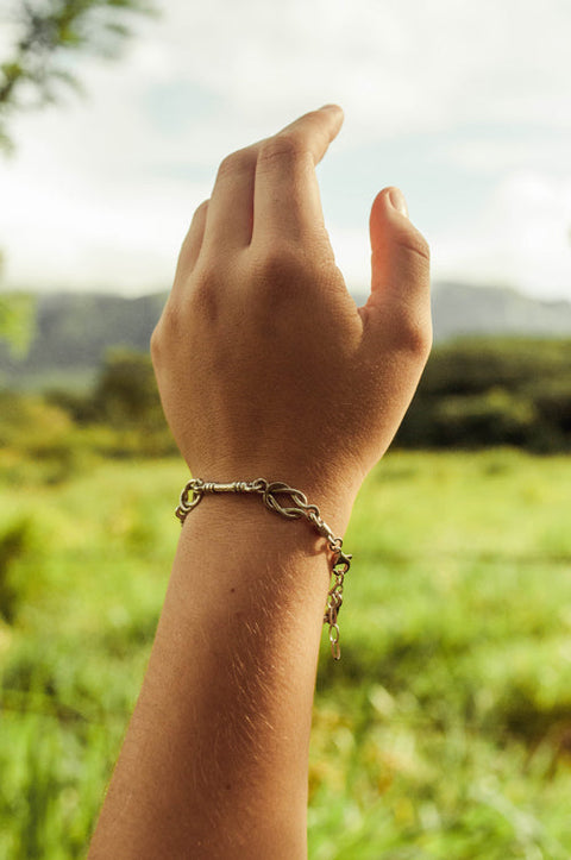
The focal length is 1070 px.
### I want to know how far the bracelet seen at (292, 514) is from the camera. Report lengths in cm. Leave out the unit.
35

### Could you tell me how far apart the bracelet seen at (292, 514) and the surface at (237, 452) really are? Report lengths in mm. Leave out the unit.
33

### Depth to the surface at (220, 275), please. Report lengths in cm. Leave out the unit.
39

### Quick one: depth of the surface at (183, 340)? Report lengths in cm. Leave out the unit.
40

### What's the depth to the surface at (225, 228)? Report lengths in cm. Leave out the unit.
40

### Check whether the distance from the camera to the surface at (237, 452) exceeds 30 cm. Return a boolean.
True

